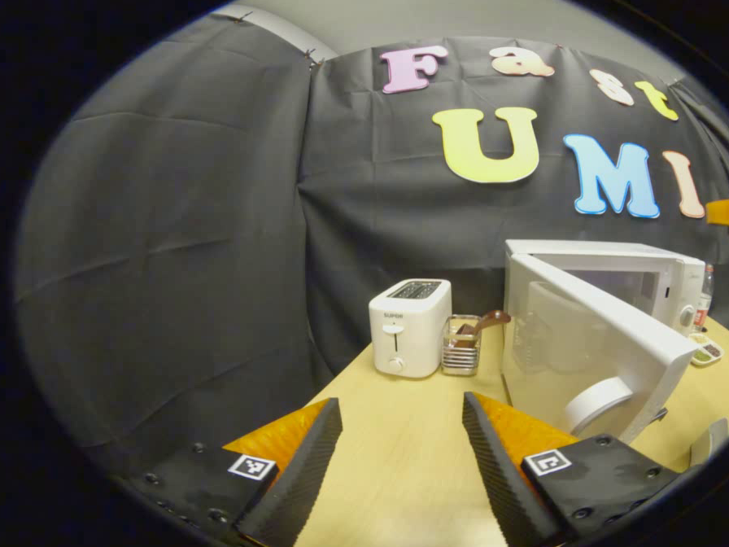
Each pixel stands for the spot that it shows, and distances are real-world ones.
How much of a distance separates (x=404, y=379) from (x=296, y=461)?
1.485 ft

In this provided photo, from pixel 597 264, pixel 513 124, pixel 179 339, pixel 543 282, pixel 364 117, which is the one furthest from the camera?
pixel 364 117

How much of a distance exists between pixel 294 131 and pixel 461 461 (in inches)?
45.32

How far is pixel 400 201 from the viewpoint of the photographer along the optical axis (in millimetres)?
779

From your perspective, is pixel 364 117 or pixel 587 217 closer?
pixel 587 217

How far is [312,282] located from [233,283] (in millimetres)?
327

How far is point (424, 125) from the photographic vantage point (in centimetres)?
72.8

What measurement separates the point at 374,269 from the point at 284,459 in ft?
2.578

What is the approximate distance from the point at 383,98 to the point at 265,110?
438 mm

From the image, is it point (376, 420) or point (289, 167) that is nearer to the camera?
point (376, 420)

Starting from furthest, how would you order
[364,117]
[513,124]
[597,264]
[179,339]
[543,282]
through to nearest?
[364,117] > [513,124] > [179,339] > [597,264] > [543,282]

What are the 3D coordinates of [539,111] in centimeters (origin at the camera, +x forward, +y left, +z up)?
(55.8, -55.6, 64.1)

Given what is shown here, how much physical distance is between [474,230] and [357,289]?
44.4cm

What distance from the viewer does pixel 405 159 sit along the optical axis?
0.760 m

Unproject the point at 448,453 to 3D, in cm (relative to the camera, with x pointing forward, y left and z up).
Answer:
(26.5, -10.7, -28.5)

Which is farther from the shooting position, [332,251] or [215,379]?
[332,251]

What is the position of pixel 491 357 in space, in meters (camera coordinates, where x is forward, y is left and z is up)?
(0.511, -0.286, -0.219)

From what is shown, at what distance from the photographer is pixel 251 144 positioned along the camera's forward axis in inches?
27.16

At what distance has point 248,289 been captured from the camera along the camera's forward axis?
2.294 ft

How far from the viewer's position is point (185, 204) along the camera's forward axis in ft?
1.749

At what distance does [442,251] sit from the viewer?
0.755 metres

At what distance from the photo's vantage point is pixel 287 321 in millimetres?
809

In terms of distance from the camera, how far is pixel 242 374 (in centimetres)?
64.1
